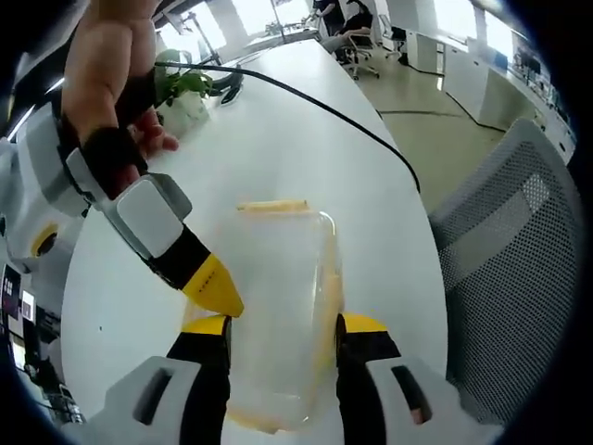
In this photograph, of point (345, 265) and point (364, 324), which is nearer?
point (364, 324)

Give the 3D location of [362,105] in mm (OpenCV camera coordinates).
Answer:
(151, -253, 342)

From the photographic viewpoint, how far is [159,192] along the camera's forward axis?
0.230 ft

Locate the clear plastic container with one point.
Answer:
(278, 278)

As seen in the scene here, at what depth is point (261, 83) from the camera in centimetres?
55.2

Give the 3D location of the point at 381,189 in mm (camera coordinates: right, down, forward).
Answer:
(116, -45, 234)

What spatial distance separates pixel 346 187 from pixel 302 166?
7.8 cm

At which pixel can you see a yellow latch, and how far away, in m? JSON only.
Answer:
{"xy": [273, 206], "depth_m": 0.263}

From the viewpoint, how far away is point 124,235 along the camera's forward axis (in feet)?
0.193

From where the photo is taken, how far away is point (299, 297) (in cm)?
19.7

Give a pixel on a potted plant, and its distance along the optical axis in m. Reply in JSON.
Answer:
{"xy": [190, 89], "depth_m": 0.398}

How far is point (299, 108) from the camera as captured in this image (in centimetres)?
38.7

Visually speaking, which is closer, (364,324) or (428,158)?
(364,324)

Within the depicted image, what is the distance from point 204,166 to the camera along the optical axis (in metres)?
0.368

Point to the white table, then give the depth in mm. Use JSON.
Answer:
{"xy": [278, 140], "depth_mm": 340}

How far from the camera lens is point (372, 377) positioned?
0.046 metres

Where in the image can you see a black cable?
[345, 118]

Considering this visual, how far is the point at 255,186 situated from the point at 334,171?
0.393 ft

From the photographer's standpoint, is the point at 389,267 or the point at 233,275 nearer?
the point at 389,267

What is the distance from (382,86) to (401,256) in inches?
98.96

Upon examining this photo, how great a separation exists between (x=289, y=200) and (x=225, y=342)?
0.678 ft

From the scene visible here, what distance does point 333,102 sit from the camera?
0.369 metres

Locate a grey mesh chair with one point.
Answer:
[510,260]
